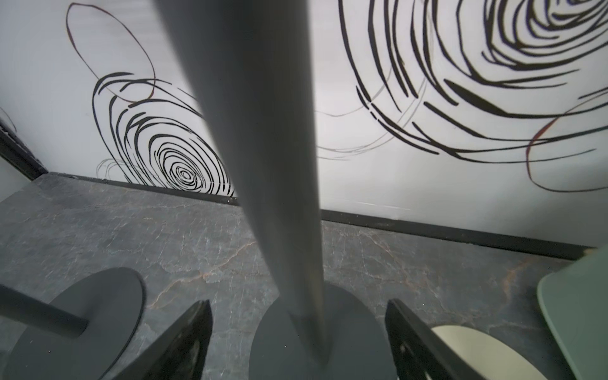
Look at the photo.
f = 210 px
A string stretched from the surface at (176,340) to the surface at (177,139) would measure 14 inches.
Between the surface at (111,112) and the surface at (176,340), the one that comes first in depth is the surface at (176,340).
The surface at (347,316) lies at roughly 9 inches from the camera.
